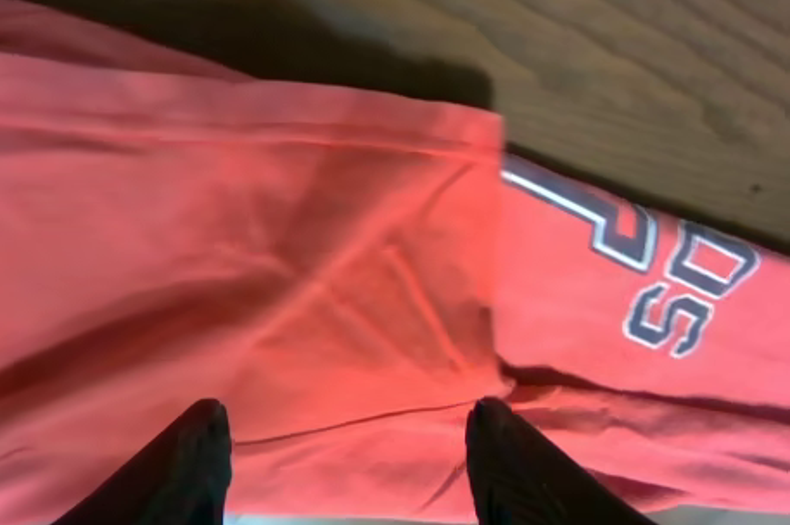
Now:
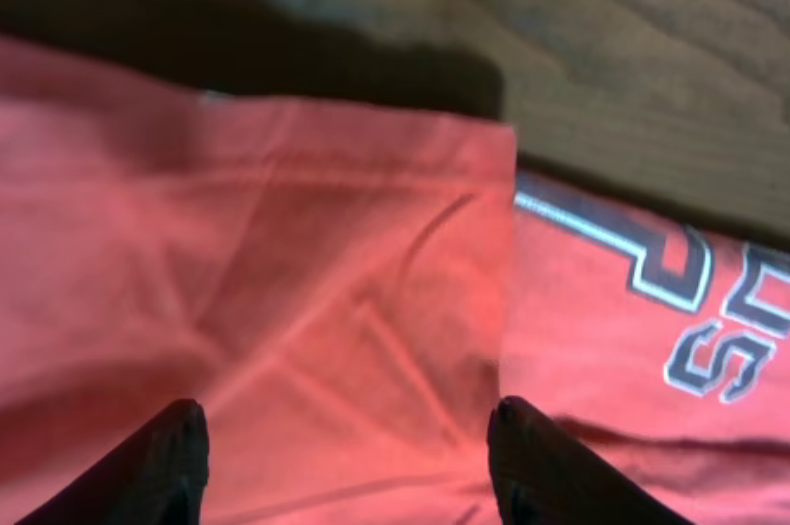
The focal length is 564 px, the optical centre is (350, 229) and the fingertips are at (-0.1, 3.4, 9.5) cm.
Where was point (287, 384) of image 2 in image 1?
[331, 310]
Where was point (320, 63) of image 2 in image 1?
[359, 69]
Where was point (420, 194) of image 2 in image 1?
[435, 160]
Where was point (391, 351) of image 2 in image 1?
[410, 289]
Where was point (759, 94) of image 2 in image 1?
[684, 101]
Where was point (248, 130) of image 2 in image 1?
[318, 105]
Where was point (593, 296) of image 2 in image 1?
[564, 254]
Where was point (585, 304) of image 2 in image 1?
[558, 262]
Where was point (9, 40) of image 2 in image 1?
[146, 45]
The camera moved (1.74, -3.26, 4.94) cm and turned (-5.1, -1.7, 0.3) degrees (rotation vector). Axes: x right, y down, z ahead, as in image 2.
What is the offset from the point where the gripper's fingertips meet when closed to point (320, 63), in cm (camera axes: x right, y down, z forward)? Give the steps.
In image 1: (359, 69)
Lens distortion: small
Corrected for the turn = (359, 69) rotated by (5.1, 1.7, -0.3) degrees = (375, 13)
Shift in x = 375 - 320 = 55 px
Pixels from centre = 375 - 350 = 25 px
Depth = (focal length * move right - pixels from centre * move ahead) / shift = (564 * 1.74 - 25 * 4.94) / 55 = (981.36 - 123.5) / 55 = 857.86 / 55 = 15.6 cm
Right of the camera = (x - centre x) * depth / focal length = (320 - 350) * 15.6 / 564 = -0.8 cm
Down from the camera = (y - centre y) * depth / focal length = (63 - 229) * 15.6 / 564 = -4.6 cm
Offset = (right, down, depth) - fingertips = (-0.8, -4.6, 15.6) - (-0.1, 3.4, 9.5) = (-0.7, -8.0, 6.1) cm
Between the fingers? no
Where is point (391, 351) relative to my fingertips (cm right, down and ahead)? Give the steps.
In image 1: (410, 289)
Lens distortion: small
Corrected for the turn = (410, 289) rotated by (5.1, 1.7, -0.3) degrees = (427, 238)
Shift in y = 238 - 351 = -113 px
Pixels from centre = 238 - 229 = 9 px
Depth = (focal length * move down - pixels from centre * move ahead) / shift = (564 * (-3.26) - 9 * 4.94) / (-113) = (-1838.64 - 44.46) / (-113) = -1883.1 / (-113) = 16.7 cm
Right of the camera = (x - centre x) * depth / focal length = (391 - 350) * 16.7 / 564 = 1.2 cm
Down from the camera = (y - centre y) * depth / focal length = (351 - 229) * 16.7 / 564 = 3.6 cm
Offset = (right, down, depth) - fingertips = (1.2, 3.6, 16.7) - (-0.1, 3.4, 9.5) = (1.3, 0.2, 7.2) cm
Between the fingers? no
